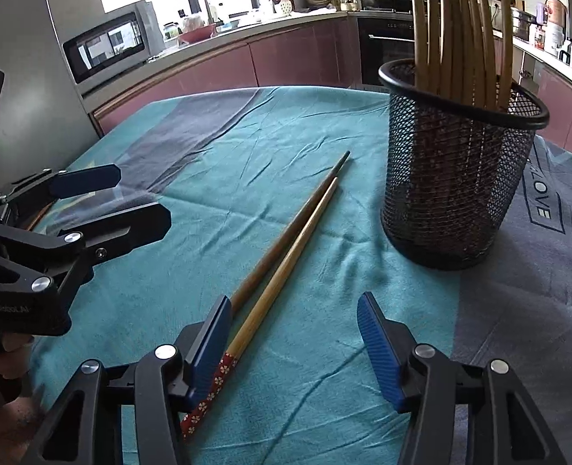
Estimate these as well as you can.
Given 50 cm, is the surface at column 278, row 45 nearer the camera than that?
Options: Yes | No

No

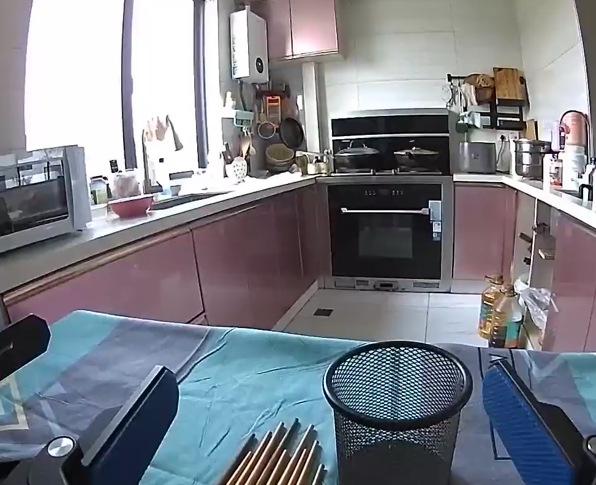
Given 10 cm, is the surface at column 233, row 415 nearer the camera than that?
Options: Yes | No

No

